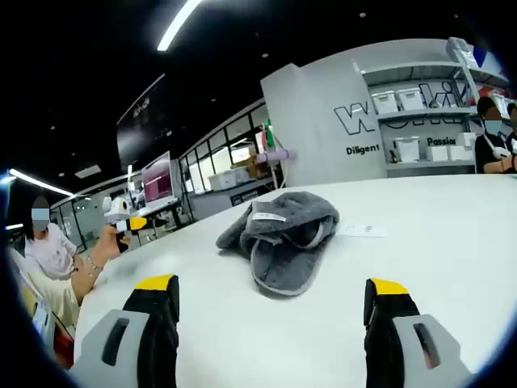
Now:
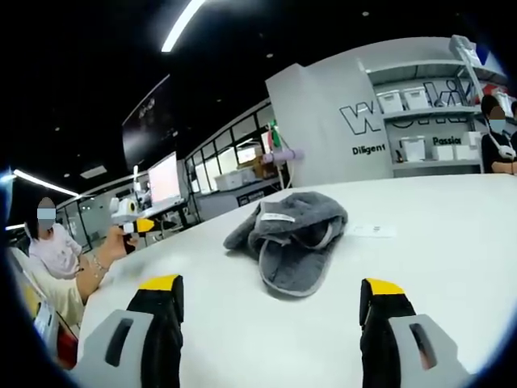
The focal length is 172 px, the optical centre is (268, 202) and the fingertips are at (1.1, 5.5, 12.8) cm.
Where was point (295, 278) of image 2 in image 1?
[286, 277]
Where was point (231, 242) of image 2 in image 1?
[223, 242]
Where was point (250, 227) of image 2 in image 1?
[241, 227]
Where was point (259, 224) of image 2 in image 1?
[250, 223]
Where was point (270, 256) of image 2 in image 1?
[261, 255]
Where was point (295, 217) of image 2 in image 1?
[286, 216]
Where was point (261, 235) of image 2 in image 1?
[252, 235]
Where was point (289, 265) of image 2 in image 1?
[280, 264]
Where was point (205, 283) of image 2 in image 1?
[198, 282]
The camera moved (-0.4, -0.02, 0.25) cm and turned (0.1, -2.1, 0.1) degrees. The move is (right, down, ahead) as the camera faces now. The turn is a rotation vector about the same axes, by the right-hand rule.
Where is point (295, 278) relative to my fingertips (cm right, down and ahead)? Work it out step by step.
In image 1: (286, 277)
Lens distortion: small
With the camera's turn undone = (286, 277) rotated by (-0.1, 2.1, -0.1) degrees = (293, 278)
Disparity in x = 293 - 295 = -2 px, too small to triangulate
Depth ≈ 22.7 cm
Right of the camera ≈ 3.9 cm
Down from the camera ≈ 11.0 cm
From the fingertips = (right, down, depth) - fingertips = (3.9, 11.0, 22.7) - (1.1, 5.5, 12.8) = (2.8, 5.5, 9.9) cm
If I closed now, would that point be between the fingertips? no
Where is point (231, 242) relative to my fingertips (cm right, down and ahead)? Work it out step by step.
In image 1: (223, 242)
Lens distortion: small
With the camera's turn undone = (223, 242) rotated by (-0.1, 2.1, -0.1) degrees = (230, 242)
Disparity in x = 230 - 231 = -1 px, too small to triangulate
Depth ≈ 36.3 cm
Right of the camera ≈ -8.1 cm
Down from the camera ≈ 8.9 cm
From the fingertips = (right, down, depth) - fingertips = (-8.1, 8.9, 36.3) - (1.1, 5.5, 12.8) = (-9.2, 3.4, 23.5) cm
If I closed now, would that point be between the fingertips? no
